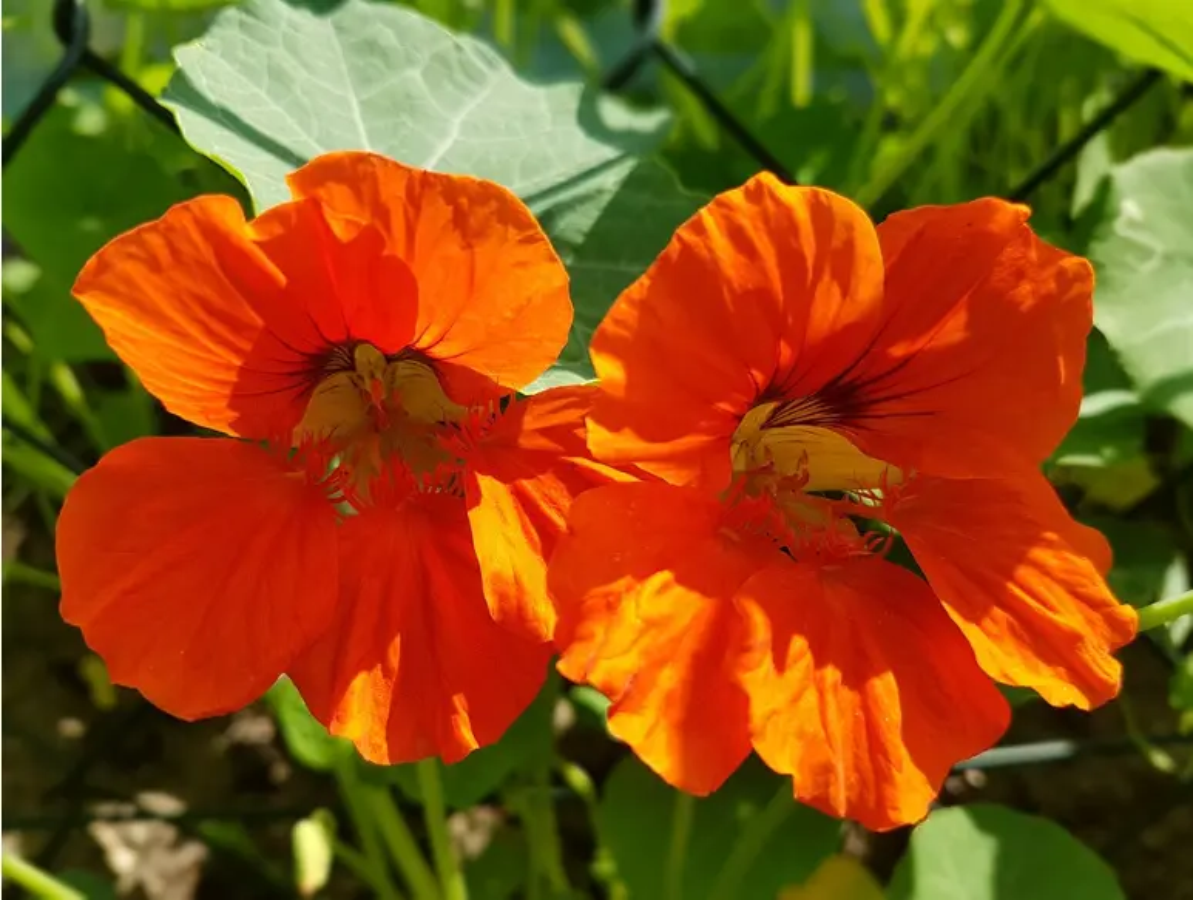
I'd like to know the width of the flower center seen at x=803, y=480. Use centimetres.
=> 1.3 centimetres
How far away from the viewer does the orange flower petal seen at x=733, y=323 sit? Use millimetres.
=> 140 millimetres
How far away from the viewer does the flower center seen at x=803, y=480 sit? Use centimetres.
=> 16.2 centimetres
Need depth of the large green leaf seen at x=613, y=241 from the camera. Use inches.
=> 6.8 inches
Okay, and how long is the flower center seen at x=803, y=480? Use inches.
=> 0.8 inches
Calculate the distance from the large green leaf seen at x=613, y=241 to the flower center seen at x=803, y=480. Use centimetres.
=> 3.4 centimetres
